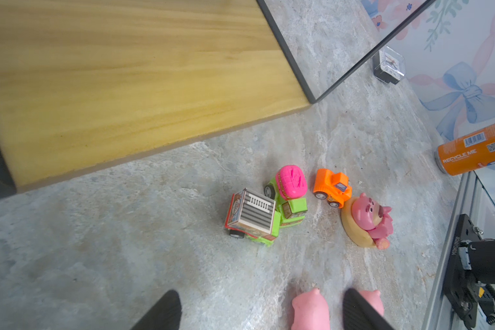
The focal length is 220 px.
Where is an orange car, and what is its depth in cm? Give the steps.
Position in the image: (332, 189)
Endpoints: (314, 184), (351, 193)
Size in the image = √((351 - 314)² + (193 - 184)²) = 38 px
Actual size ≈ 4.3 cm
Depth = focal length · actual size / size in the image = 220 · 4.3 / 38 = 24.9 cm
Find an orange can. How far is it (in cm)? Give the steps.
Position in the image: (494, 144)
Endpoints: (474, 132), (484, 166)
Size in the image = √((484 - 474)² + (166 - 132)²) = 35 px
Actual size ≈ 6.3 cm
Depth = focal length · actual size / size in the image = 220 · 6.3 / 35 = 39.6 cm
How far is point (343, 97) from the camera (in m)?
0.349
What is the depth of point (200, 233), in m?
0.175
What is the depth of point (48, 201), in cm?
13.4
